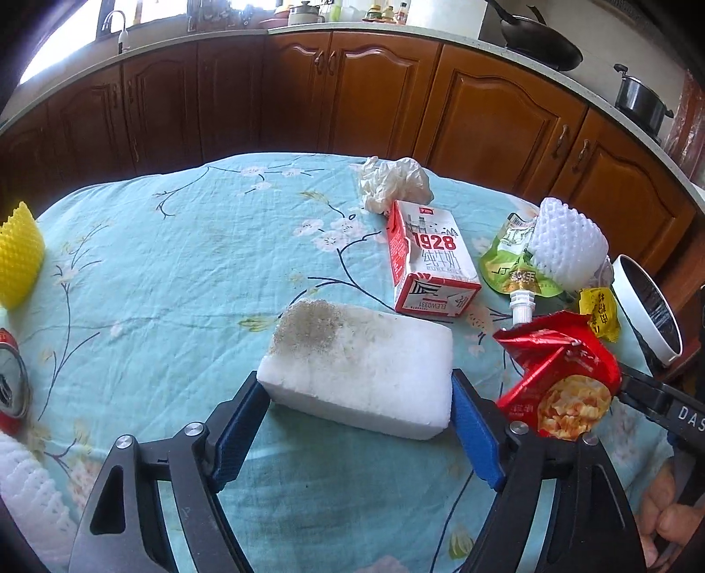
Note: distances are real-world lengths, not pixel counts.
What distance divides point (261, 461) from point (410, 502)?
2.81 inches

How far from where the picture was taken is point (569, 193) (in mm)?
535

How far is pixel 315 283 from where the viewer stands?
182 millimetres

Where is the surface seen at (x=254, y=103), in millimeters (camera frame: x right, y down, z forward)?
(-477, -920, 1046)

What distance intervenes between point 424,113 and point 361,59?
30.8 centimetres

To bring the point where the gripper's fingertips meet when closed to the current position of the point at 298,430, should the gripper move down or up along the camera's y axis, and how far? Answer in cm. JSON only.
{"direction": "down", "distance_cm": 2.9}

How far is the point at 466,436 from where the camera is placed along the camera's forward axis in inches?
3.44

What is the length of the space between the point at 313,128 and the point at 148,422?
1.168 meters

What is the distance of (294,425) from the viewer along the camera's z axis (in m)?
0.117

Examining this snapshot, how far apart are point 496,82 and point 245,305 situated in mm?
792

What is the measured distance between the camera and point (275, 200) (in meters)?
0.237

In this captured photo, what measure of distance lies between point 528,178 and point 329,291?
724 mm

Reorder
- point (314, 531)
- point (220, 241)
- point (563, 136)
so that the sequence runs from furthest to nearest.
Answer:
point (563, 136)
point (220, 241)
point (314, 531)

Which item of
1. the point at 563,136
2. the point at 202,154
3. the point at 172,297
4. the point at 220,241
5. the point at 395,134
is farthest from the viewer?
the point at 202,154

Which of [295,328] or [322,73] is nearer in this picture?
[295,328]

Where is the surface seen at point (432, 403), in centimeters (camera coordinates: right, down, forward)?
(3.2, 4.4, 10.1)

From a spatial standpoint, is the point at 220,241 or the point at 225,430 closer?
the point at 225,430

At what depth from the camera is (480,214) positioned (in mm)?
283

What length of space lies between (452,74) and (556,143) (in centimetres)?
34.1

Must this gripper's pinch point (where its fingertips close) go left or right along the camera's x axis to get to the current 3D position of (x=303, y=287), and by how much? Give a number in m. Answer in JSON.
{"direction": "left", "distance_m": 0.032}

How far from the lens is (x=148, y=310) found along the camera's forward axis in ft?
0.498

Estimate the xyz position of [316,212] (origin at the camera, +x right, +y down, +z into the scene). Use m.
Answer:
(-0.031, -0.070, 0.231)

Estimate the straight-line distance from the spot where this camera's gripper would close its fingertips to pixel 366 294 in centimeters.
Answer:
6.2

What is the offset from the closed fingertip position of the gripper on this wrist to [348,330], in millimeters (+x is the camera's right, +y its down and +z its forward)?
(-2, -19, -10)

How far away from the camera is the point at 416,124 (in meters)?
0.732

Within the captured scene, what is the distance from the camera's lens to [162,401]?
0.391ft

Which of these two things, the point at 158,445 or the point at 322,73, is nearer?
the point at 158,445
